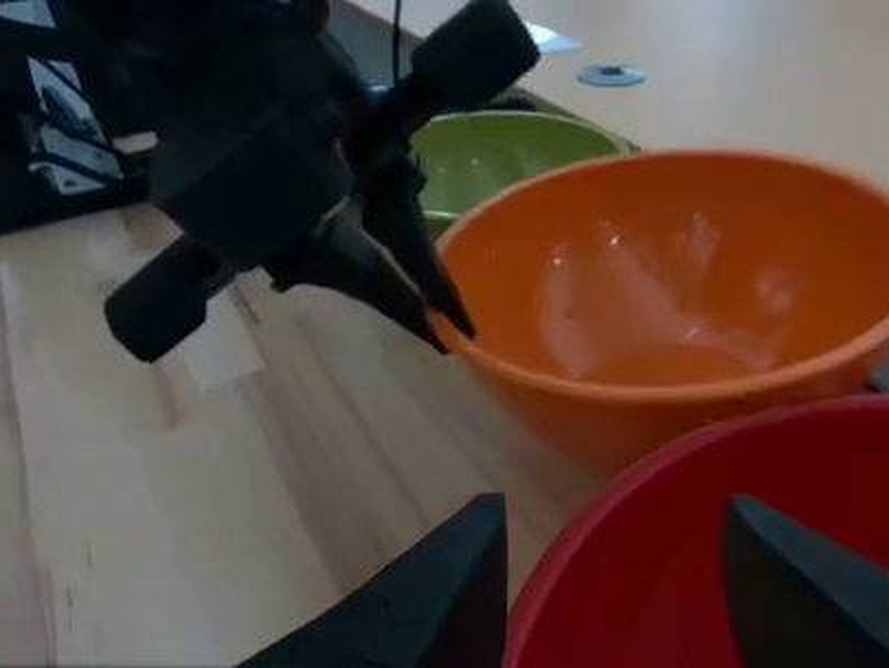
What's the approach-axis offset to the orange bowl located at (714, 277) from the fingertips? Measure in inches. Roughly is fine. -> 12 inches.
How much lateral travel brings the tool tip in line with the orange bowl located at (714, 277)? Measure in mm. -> 87 millimeters to the right.
